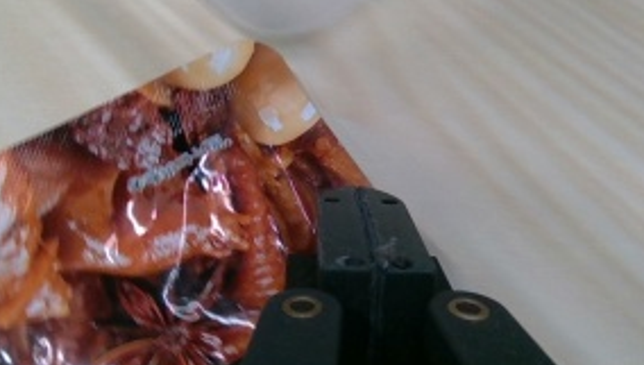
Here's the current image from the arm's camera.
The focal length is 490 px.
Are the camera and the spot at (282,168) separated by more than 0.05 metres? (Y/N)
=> Y.
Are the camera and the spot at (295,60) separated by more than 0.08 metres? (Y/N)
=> Y.
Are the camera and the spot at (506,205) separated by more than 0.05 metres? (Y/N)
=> Y.
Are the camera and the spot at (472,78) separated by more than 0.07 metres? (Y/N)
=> Y.
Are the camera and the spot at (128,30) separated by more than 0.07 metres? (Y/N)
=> Y.
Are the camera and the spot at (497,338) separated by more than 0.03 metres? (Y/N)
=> Y.
